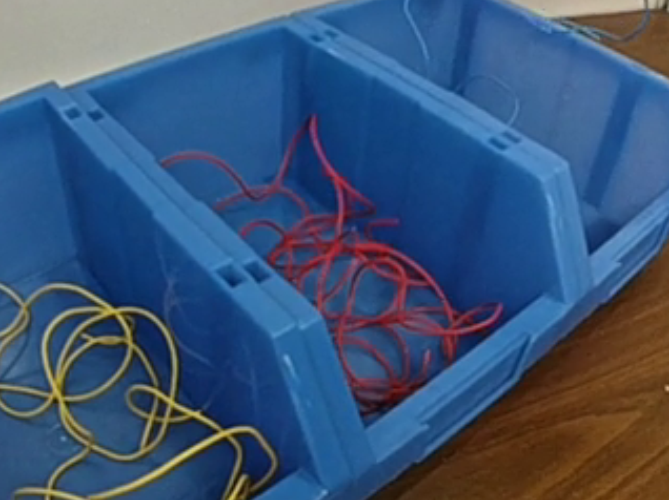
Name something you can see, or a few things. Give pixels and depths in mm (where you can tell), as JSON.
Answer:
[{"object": "yellow cables", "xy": [83, 408]}, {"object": "bin", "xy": [630, 156], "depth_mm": 435}, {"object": "red cables", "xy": [346, 272]}]

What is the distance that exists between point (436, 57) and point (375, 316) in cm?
23.4

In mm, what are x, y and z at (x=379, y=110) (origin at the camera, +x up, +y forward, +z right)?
(75, 378, 25)

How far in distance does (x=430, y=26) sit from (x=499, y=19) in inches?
2.21

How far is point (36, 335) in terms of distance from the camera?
355 mm

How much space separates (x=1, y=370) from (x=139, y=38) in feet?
1.16

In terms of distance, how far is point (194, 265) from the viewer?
0.841 feet

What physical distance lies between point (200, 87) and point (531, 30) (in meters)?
0.23

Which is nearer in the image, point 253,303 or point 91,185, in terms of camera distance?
point 253,303

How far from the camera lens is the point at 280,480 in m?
0.28

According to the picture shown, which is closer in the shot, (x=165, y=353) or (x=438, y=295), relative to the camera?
(x=165, y=353)

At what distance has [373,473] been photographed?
269 millimetres

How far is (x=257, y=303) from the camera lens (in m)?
0.24

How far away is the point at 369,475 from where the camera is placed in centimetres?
26.9

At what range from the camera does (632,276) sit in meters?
0.40

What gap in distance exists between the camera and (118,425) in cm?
32.1

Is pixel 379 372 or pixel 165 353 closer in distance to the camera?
pixel 165 353

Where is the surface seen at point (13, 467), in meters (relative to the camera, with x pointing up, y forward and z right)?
(-0.104, 0.298, -0.148)
